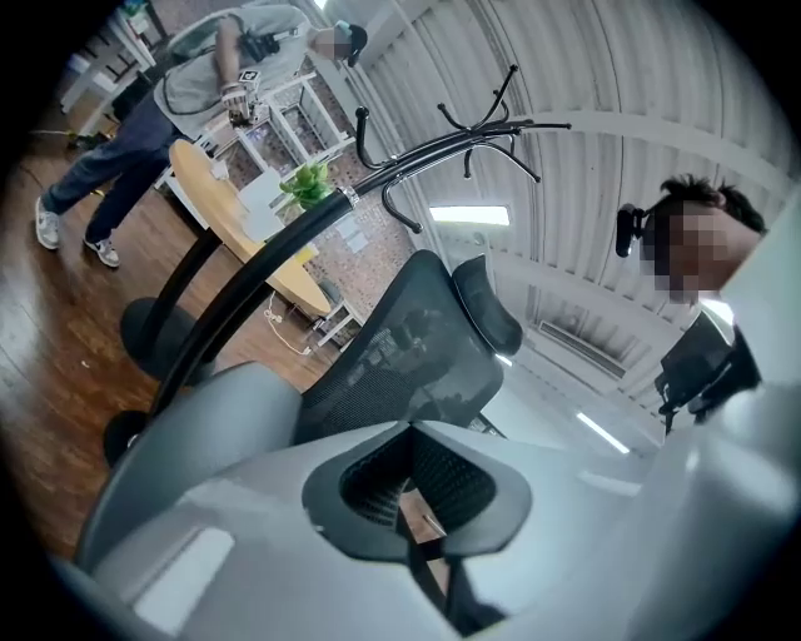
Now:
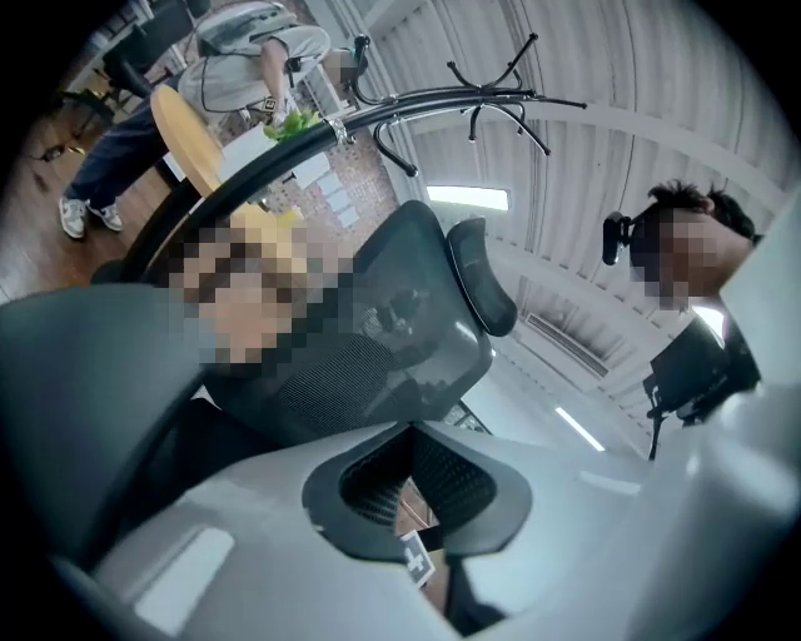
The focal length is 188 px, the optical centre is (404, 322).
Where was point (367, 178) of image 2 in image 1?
[372, 204]
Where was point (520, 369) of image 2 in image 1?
[538, 378]
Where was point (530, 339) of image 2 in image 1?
[544, 347]
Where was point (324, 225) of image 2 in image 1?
[335, 253]
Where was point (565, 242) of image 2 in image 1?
[568, 248]
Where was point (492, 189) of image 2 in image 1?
[492, 206]
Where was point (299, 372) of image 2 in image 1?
[339, 402]
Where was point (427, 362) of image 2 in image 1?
[443, 385]
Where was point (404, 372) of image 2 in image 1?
[424, 392]
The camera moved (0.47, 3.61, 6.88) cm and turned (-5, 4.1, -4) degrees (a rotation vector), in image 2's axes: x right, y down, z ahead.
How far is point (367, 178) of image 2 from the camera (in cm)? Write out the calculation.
In image 1: (372, 204)
Lens distortion: too large to triangulate
Estimated depth ≈ 233.8 cm
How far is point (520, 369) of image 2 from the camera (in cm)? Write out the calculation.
In image 1: (538, 378)
Lens distortion: too large to triangulate
Estimated depth ≈ 373.9 cm
